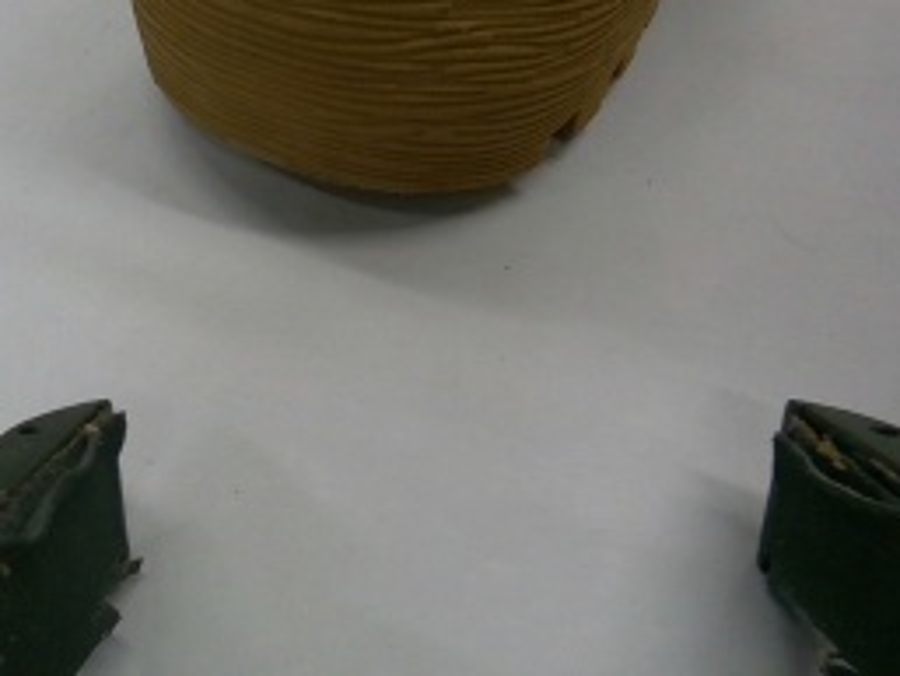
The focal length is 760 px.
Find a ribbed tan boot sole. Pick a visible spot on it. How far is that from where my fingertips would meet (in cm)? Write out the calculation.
Where the fingertips would meet: pixel (436, 439), depth ≈ 11.2 cm
Ribbed tan boot sole: pixel (390, 71), depth ≈ 10.2 cm
Ahead = object depth - fingertip depth = 10.2 - 11.2 = -1.0 cm
Right of the fingertips ≈ -0.7 cm
Down from the fingertips ≈ -5.0 cm
Straight-line distance = sqrt(ahead^2 + right^2 + down^2) = sqrt((-1.0)^2 + (-0.7)^2 + (-5.0)^2) = 5.1 cm
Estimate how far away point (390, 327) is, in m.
0.12
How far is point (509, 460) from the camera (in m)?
0.11
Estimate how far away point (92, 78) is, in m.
0.15
